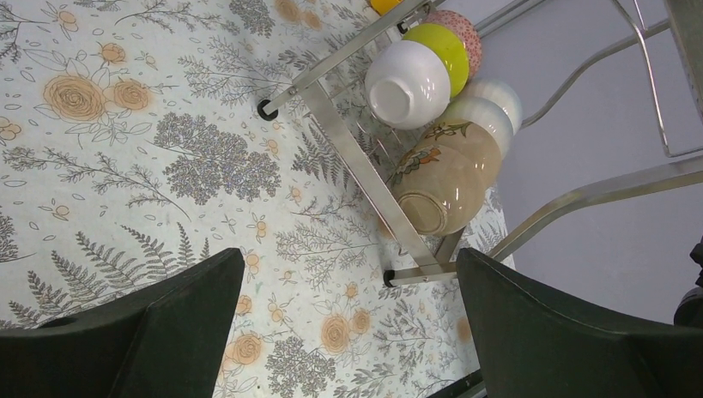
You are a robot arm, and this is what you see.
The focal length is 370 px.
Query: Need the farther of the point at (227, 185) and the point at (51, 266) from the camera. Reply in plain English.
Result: Comparing the point at (51, 266) and the point at (227, 185), the more distant object is the point at (227, 185).
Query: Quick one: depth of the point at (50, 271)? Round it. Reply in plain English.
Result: In camera coordinates, the point at (50, 271) has a depth of 26 cm.
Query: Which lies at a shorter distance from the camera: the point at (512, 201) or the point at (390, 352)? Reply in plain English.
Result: Out of the point at (512, 201) and the point at (390, 352), closest to the camera is the point at (390, 352).
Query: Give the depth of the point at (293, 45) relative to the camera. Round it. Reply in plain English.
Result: The point at (293, 45) has a depth from the camera of 48 cm.
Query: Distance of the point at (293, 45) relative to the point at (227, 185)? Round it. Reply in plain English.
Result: The distance separating the point at (227, 185) and the point at (293, 45) is roughly 22 cm.
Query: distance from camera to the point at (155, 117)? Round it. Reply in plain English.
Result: From the viewpoint of this photo, the point at (155, 117) is 34 cm away.
